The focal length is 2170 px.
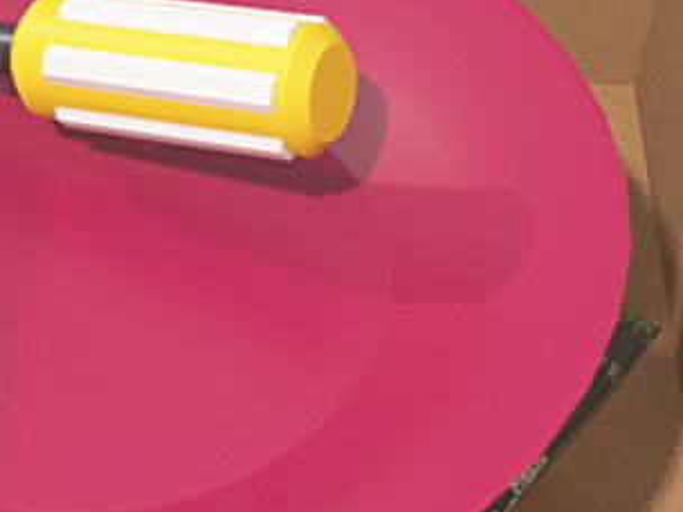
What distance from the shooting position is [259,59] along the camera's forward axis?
0.362 meters

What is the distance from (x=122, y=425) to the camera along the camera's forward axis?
14.31 inches

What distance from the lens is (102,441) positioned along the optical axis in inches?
14.22

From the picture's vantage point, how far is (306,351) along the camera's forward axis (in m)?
0.374
